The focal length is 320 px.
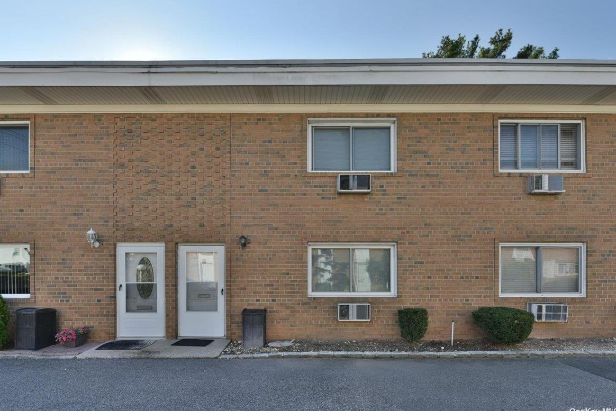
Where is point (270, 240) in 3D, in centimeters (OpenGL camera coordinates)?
(-77, -72, -656)

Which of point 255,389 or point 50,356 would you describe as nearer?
point 255,389

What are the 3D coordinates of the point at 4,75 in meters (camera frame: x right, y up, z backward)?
(-5.48, 2.34, -5.79)

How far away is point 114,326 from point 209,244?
2.55 meters

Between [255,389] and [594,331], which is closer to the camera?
[255,389]

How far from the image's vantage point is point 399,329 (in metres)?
6.46

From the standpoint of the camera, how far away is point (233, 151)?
6.63 meters

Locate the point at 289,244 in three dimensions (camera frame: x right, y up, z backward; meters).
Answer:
(-0.38, -0.78, -6.55)

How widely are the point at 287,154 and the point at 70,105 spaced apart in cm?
453

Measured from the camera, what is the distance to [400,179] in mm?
6607

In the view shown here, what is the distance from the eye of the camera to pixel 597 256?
21.5 feet

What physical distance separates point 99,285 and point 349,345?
17.0 feet

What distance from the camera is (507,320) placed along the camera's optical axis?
589 cm

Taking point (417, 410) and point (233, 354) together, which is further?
point (233, 354)

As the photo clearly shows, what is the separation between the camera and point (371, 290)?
6.63 m

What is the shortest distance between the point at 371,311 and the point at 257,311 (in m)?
2.26

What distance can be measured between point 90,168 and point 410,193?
6.59 meters

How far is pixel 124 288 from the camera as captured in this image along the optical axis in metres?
6.59

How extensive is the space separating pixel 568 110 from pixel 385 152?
12.7 ft

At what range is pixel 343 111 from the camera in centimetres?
661

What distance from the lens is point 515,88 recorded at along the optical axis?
236 inches
